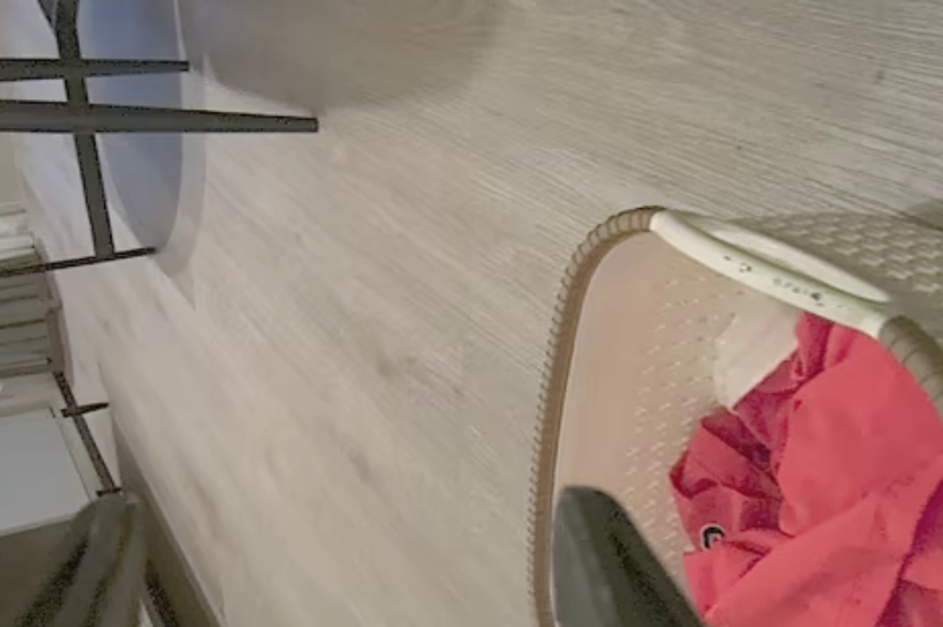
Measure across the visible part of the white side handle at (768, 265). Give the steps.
Real size: about 9.9 cm
Edges: (655, 216), (890, 318)
Size in pixels = sqrt((890 - 655)^2 + (318 - 216)^2) = 256 px
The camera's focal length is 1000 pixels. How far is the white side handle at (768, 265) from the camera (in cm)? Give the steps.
Depth = focal length * real size / size in pixels = 1000 * 9.9 / 256 = 38.7 cm
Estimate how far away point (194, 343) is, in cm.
186.1
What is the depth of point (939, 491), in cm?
40.0
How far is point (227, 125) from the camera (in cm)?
111.0
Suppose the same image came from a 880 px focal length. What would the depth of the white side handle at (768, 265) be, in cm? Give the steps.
Depth = focal length * real size / size in pixels = 880 * 9.9 / 256 = 34.0 cm
